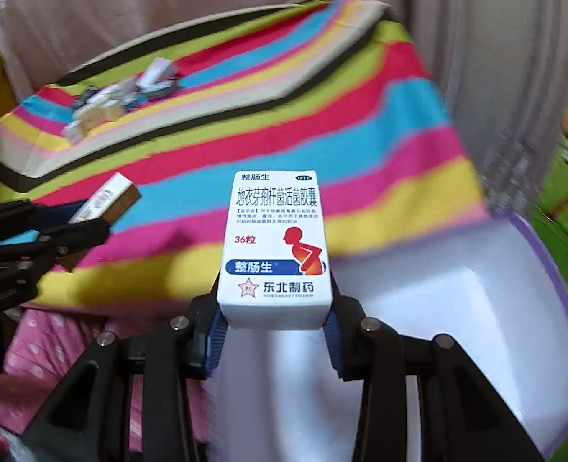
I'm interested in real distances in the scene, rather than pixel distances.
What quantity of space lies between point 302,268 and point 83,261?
24.9 centimetres

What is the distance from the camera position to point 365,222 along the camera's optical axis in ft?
0.681

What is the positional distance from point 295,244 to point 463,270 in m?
0.277

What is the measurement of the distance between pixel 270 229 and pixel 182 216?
155 mm

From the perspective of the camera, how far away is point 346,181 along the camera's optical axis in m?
0.232

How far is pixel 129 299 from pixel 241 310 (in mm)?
160

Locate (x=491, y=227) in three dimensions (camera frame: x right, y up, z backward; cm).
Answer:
(20.3, -0.1, -19.1)

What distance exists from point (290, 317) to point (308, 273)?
19 millimetres

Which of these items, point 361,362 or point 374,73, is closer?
point 361,362

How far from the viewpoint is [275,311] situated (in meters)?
0.093

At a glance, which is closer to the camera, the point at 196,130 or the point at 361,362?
the point at 361,362

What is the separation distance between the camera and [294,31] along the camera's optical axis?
44.7 cm

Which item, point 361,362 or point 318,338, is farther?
point 318,338

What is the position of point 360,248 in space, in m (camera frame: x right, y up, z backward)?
(0.060, -0.014, -0.196)

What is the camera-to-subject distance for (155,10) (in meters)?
0.410

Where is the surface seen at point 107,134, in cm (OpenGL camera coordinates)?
(-34.6, 18.5, -39.3)

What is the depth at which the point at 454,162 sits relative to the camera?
21.2 cm

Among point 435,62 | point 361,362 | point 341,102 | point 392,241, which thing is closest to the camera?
point 361,362

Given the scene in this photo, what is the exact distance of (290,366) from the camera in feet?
0.791

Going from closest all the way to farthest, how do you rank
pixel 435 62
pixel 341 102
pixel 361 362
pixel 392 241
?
pixel 361 362, pixel 392 241, pixel 341 102, pixel 435 62

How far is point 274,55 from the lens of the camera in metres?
0.442

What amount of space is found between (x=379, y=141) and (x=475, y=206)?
0.390 feet

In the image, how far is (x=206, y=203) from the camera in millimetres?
238
